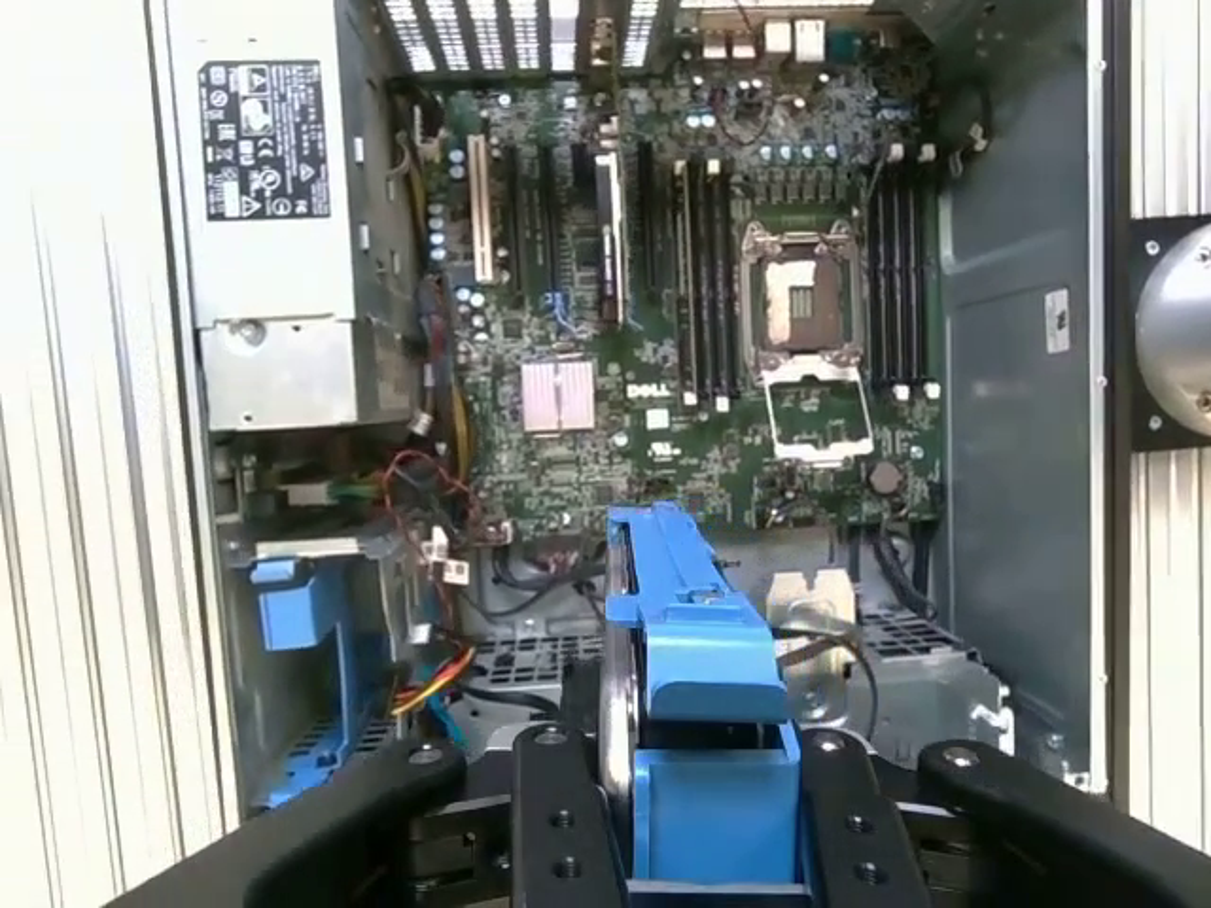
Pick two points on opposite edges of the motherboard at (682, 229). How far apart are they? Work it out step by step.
Physical size ≈ 28.5 cm
Endpoints: (670, 67), (705, 525)
Size in pixels = √((705 - 670)² + (525 - 67)²) = 459 px
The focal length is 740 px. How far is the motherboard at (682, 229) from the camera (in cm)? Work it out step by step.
Depth = focal length × physical size / size in pixels = 740 × 28.5 / 459 = 45.9 cm
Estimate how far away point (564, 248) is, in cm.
45.5
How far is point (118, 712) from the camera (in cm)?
47.8
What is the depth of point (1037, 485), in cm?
38.2
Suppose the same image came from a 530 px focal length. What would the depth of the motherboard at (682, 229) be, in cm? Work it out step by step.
Depth = focal length × physical size / size in pixels = 530 × 28.5 / 459 = 32.9 cm
